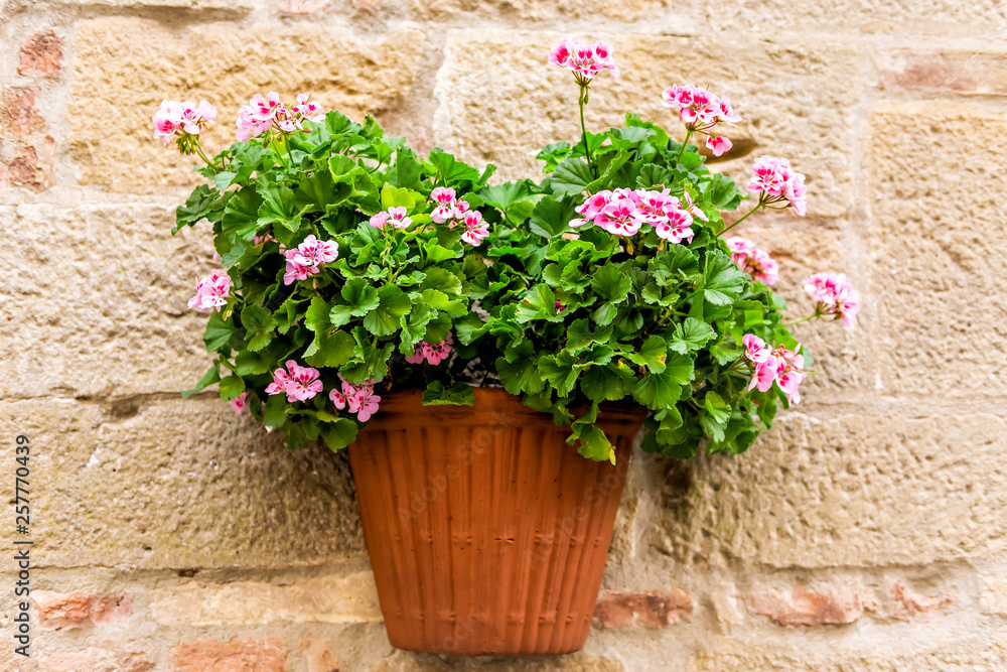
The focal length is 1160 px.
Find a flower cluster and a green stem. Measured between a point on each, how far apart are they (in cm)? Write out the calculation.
Flower cluster: at (638, 213), depth ≈ 97.2 cm
Green stem: at (584, 129), depth ≈ 104.8 cm
Difference in the image plane ≈ 9.3 cm
Depth difference = 104.8 - 97.2 = 7.6 cm
Total distance = sqrt(difference in the image plane^2 + depth difference^2) = sqrt(9.3^2 + 7.6^2) = 12.0 cm
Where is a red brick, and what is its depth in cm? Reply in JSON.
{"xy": [813, 603], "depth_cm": 119.8}
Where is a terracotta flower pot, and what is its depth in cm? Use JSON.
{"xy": [486, 523], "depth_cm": 103.2}
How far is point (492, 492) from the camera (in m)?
1.03
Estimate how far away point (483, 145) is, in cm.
124.3
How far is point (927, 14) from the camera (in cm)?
129.8
